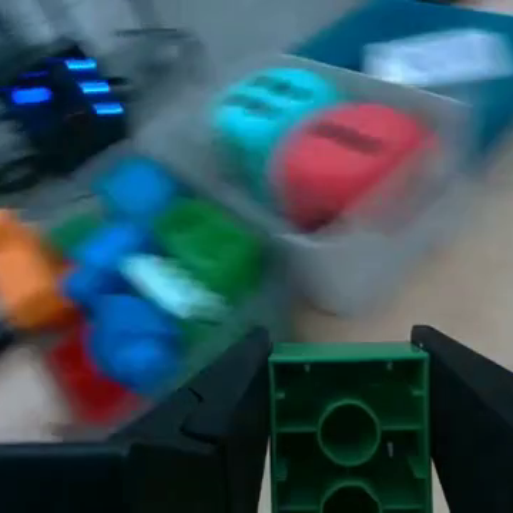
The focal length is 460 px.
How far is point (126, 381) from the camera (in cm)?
23.4
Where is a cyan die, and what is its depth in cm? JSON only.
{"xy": [280, 94], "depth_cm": 33.2}
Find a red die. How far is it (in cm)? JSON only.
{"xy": [362, 141], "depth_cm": 27.4}
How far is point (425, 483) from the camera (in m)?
0.085
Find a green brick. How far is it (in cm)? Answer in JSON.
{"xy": [349, 386], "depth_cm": 9.0}
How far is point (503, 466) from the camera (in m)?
0.064
